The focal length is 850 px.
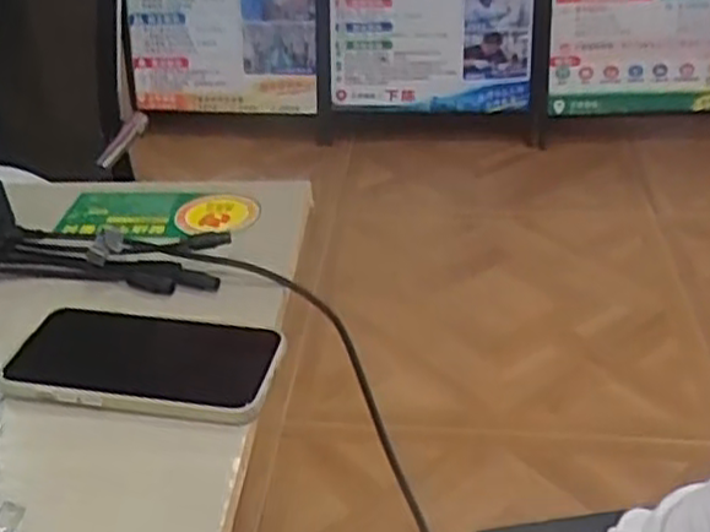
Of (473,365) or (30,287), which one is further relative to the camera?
(473,365)

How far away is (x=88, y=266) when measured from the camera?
0.56m

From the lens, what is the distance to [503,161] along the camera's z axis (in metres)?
2.34

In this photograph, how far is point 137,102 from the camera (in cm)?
276.1

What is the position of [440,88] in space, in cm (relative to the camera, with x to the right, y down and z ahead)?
(24.4, -50.5, 242.7)

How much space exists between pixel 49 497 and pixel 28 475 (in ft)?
0.06

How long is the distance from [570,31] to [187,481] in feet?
7.47

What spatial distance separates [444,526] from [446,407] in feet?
0.66

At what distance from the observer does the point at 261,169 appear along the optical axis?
2.66 m

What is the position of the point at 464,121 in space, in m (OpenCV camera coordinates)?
(0.304, -0.402, 2.376)

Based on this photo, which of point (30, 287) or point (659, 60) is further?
point (659, 60)

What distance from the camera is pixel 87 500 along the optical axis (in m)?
0.40

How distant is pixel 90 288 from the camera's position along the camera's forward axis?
0.54m

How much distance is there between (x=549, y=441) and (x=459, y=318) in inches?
13.06

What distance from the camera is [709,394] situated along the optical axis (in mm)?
1537

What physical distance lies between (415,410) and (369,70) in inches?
51.78

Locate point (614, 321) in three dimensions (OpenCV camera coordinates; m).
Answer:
(0.514, 0.110, 1.690)

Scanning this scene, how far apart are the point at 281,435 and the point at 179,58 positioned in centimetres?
152.5

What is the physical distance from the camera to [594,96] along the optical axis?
2.40m

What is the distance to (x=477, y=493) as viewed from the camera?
1439 millimetres

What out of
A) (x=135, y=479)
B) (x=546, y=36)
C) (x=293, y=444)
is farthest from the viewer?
(x=546, y=36)

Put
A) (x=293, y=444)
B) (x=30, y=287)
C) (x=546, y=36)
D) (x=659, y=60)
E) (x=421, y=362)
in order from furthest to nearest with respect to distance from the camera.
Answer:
(x=546, y=36) > (x=659, y=60) > (x=421, y=362) > (x=293, y=444) > (x=30, y=287)

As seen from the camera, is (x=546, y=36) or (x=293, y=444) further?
(x=546, y=36)
